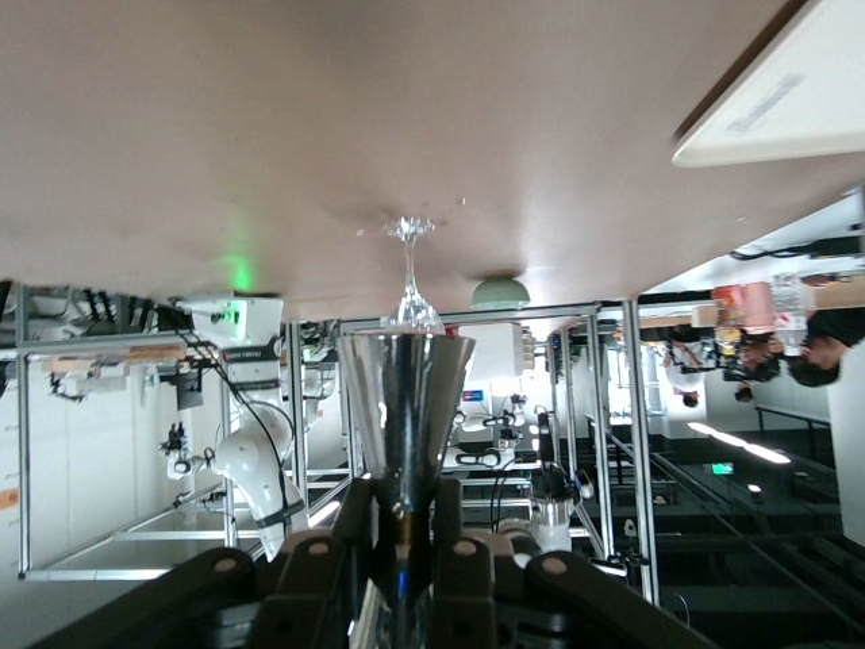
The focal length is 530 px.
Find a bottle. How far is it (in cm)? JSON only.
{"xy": [791, 321], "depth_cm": 145.4}
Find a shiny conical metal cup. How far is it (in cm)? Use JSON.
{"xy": [407, 377], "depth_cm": 14.0}
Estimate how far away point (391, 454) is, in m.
0.14
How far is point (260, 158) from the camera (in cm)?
41.1
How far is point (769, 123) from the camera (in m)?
0.40
